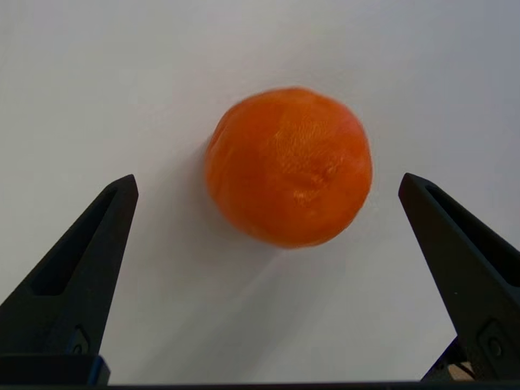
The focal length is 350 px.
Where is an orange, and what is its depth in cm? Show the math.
Position in the image: (287, 167)
Opposite edges: (256, 238), (322, 95)
Size in pixels = sqrt((322 - 256)**2 + (238 - 95)**2) = 157 px
Physical size ~ 6.4 cm
Depth = focal length * physical size / size in pixels = 350 * 6.4 / 157 = 14.3 cm
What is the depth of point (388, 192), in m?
0.23
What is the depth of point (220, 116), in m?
0.20
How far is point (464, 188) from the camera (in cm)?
24.6
